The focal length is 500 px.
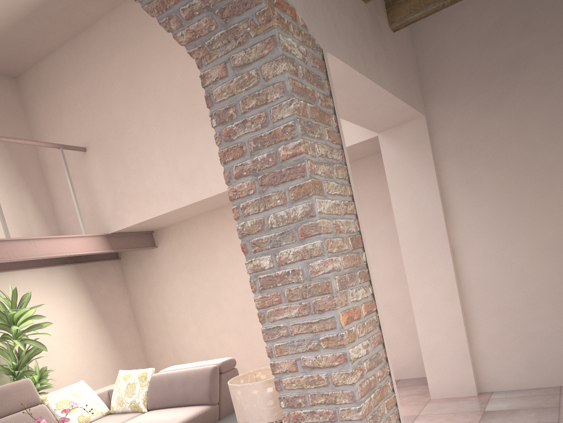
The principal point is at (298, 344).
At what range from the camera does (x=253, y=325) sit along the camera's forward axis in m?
5.90

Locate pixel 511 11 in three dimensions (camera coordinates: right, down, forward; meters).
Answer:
(1.48, -2.30, 3.45)

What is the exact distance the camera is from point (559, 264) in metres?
3.67

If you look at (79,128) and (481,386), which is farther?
(79,128)

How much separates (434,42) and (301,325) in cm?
287

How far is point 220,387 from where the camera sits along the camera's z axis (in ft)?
14.4

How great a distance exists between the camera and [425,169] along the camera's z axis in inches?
153

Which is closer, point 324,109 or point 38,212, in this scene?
point 324,109

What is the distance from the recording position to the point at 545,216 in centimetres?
364

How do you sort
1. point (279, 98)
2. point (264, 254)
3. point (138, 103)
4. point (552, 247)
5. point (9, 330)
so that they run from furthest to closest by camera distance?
1. point (138, 103)
2. point (9, 330)
3. point (552, 247)
4. point (264, 254)
5. point (279, 98)

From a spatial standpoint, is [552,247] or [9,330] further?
[9,330]

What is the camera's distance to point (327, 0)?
235 centimetres

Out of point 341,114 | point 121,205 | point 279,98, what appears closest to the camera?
point 279,98

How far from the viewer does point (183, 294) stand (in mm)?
6289

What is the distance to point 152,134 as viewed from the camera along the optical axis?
5113 mm

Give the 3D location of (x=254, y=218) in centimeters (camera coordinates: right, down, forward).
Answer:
(-18, -54, 211)

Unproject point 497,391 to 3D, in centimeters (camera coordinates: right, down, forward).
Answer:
(163, 38, 408)

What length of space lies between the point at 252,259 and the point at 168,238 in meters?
4.38

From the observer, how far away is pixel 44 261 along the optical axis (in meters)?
5.73

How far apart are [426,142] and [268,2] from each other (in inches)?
90.1

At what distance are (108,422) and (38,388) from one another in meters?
0.94

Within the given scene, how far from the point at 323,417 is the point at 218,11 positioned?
163 centimetres

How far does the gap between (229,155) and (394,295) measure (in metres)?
3.19
